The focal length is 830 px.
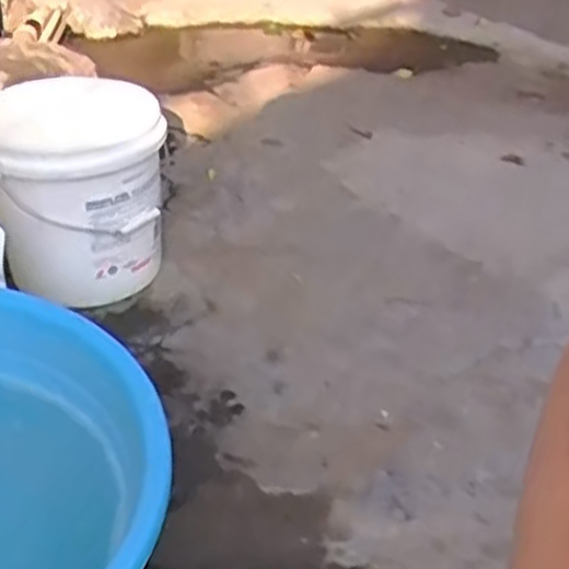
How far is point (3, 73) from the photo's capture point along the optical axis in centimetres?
185.9

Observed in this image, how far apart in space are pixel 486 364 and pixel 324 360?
226 mm

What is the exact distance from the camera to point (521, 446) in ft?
3.54

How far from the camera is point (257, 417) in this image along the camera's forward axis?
3.526 ft

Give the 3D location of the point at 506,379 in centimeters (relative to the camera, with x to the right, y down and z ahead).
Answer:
(30.9, 13.2, 115.2)

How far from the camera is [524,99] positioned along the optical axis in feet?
7.13

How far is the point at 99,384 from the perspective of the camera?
2.807 ft

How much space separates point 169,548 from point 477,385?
1.554 feet

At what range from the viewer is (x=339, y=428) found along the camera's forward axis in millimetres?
1062

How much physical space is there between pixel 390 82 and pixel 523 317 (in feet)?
3.43

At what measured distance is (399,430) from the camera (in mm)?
1059

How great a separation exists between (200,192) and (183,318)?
14.57 inches

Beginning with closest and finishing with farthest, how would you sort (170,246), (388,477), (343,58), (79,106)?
1. (388,477)
2. (79,106)
3. (170,246)
4. (343,58)

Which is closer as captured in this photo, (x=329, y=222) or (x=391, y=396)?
(x=391, y=396)

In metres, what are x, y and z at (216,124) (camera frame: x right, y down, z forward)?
(-0.153, -0.359, 1.856)

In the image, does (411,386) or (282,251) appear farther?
(282,251)

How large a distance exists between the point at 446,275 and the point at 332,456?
47.1cm

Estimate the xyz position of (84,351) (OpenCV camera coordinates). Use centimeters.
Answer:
(-20.6, 6.9, 86.9)

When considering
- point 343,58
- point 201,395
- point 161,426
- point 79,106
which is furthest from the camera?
point 343,58

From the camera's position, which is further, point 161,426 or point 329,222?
point 329,222

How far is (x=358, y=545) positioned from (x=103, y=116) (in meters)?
0.72

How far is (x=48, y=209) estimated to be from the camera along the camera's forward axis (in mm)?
1145

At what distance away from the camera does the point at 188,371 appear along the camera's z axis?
113.9 centimetres
